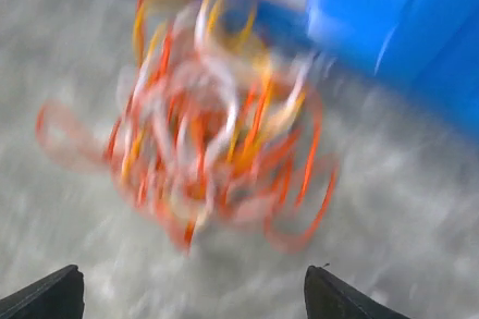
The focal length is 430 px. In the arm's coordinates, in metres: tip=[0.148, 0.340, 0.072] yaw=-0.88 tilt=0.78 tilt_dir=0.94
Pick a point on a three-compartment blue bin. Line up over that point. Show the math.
Three-compartment blue bin: pixel (453, 34)
Going straight down, the gripper lands at: (227, 248)
Gap right in the picture ≈ 0.074 m
Gap up in the picture ≈ 0.072 m
Picture right, in the arm's axes = (cos(yaw), sin(yaw)) = (cos(-0.88), sin(-0.88)) = (0.637, -0.771)
Picture up, in the arm's axes = (-sin(yaw), cos(yaw)) = (0.771, 0.637)
Move = gap right × picture right + gap up × picture up = 0.074 × (0.637, -0.771) + 0.072 × (0.771, 0.637) = (0.103, -0.011) m
Goal = tip + move = (0.148, 0.340) + (0.103, -0.011) = (0.251, 0.329) m
Length of the move = √(0.103² + (-0.011)²) = 0.104 m
Lined up already (within 0.02 m)? 0.104 ≥ 0.02, so no
